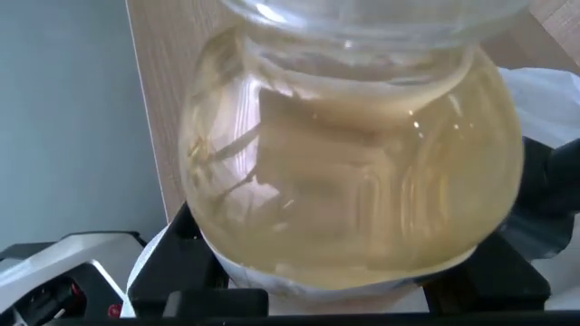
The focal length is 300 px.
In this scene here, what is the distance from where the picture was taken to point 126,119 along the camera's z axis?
1.061 metres

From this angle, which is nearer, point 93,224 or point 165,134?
point 165,134

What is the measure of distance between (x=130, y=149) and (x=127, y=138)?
0.157 ft

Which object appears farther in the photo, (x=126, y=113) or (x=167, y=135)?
(x=126, y=113)

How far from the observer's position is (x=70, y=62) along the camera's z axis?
3.753ft

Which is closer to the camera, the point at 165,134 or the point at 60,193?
the point at 165,134

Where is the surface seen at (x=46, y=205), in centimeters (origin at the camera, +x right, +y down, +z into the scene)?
(-74.5, 13.8, 91.5)

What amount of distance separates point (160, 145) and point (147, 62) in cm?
9.7

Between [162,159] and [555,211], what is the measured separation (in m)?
0.264

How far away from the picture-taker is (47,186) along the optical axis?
3.071 feet

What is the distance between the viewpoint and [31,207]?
2.962 feet

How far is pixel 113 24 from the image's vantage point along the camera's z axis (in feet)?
4.090

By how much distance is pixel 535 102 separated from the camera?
207 mm

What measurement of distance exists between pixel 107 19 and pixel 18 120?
54.9cm

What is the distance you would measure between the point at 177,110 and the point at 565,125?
0.300 meters

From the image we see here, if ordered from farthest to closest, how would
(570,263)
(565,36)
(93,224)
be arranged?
(93,224), (565,36), (570,263)

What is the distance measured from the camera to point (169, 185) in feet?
0.803

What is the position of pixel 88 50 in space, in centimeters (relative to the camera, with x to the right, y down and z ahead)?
(-79.2, -43.9, 117.8)

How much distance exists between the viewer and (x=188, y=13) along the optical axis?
329 millimetres

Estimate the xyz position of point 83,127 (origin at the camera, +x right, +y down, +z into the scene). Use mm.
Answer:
(-711, -117, 1034)

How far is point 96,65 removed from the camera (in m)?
1.150

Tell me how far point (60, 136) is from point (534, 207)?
1253mm

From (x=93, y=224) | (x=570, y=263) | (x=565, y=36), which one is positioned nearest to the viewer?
(x=570, y=263)
